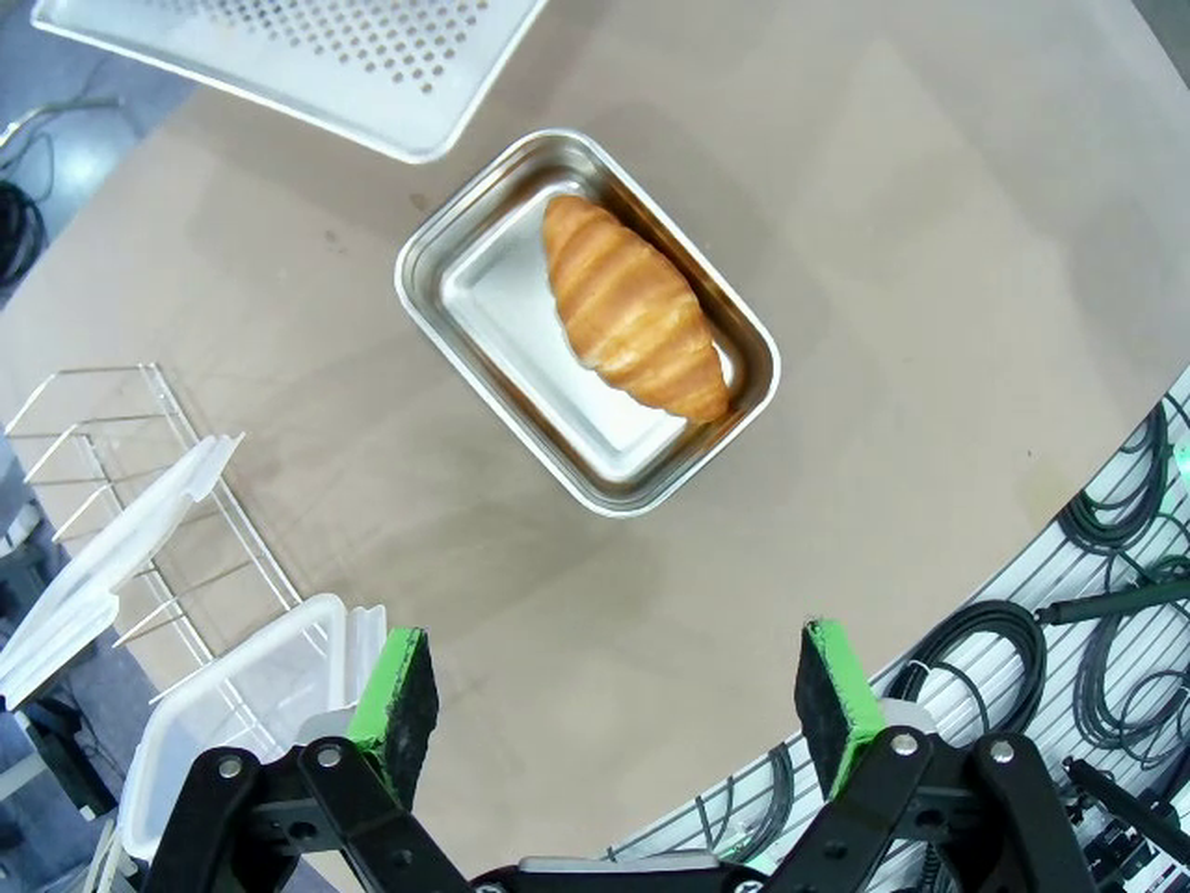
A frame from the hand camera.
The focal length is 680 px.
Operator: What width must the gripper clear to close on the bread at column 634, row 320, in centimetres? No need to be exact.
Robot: Approximately 7 cm.
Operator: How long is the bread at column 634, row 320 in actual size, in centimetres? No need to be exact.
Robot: That's around 13 cm.
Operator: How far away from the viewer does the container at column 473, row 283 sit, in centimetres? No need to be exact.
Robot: It's about 38 cm away.
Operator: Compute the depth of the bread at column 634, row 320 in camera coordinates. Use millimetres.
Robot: Somewhere near 335 mm.
